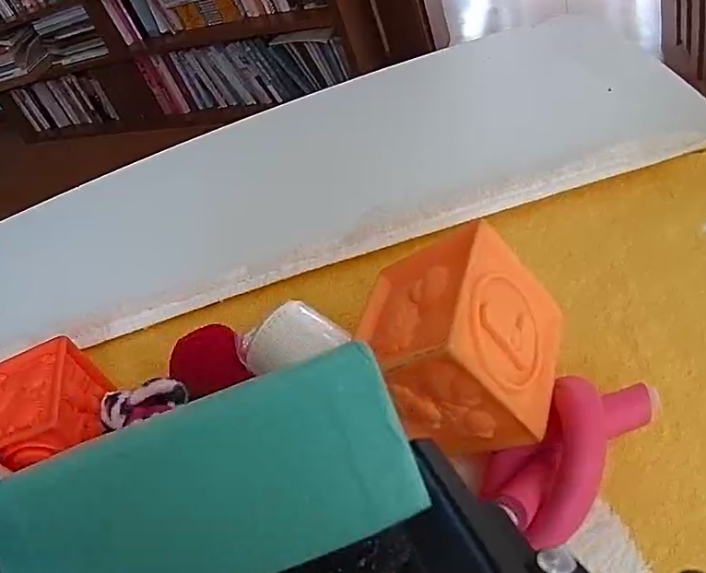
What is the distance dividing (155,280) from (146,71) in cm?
168.1

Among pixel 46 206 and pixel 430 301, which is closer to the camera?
pixel 430 301

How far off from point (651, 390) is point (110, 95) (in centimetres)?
206.8

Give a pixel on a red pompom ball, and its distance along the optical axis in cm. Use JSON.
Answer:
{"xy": [205, 359], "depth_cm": 22.6}

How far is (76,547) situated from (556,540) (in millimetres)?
139

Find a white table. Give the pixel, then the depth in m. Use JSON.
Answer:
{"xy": [297, 161], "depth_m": 0.368}

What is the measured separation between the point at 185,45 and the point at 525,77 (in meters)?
1.493

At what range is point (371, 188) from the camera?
1.080ft

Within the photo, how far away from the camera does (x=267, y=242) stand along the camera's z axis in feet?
1.047

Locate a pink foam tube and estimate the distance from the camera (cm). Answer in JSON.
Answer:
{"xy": [573, 447], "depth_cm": 16.3}

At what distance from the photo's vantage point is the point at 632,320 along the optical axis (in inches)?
8.73

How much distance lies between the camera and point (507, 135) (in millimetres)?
328

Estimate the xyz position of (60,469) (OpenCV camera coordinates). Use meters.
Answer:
(-0.048, 0.032, 0.083)

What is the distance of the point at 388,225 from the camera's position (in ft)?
0.947

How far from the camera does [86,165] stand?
1.867 metres

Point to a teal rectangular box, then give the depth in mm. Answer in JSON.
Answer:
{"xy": [205, 493], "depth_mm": 85}

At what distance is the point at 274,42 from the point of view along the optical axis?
152.8cm

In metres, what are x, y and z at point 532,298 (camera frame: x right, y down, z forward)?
(0.063, 0.004, 0.191)

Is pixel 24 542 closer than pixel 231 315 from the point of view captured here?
Yes

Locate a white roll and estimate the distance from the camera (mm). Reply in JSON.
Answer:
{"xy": [288, 336], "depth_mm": 215}

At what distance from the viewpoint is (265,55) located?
5.166ft

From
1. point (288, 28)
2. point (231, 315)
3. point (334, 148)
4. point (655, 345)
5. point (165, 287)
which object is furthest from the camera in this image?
point (288, 28)
